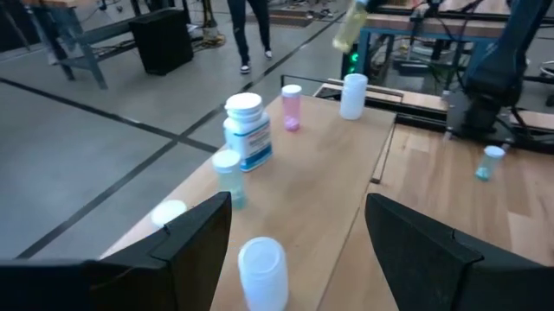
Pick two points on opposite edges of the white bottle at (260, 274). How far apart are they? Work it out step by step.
Real size ≈ 3.3 cm
Opposite edges: (240, 275), (288, 273)
Apparent size = sqrt((288 - 240)^2 + (275 - 273)^2) = 48 px
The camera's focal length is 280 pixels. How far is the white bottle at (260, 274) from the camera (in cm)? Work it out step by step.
Distance from the camera = focal length * real size / apparent size = 280 * 3.3 / 48 = 19.2 cm
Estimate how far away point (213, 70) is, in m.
3.198
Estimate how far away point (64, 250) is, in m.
1.420
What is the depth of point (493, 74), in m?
0.533
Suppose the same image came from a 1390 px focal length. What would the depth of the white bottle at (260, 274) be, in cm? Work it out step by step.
Distance from the camera = focal length * real size / apparent size = 1390 * 3.3 / 48 = 95.6 cm
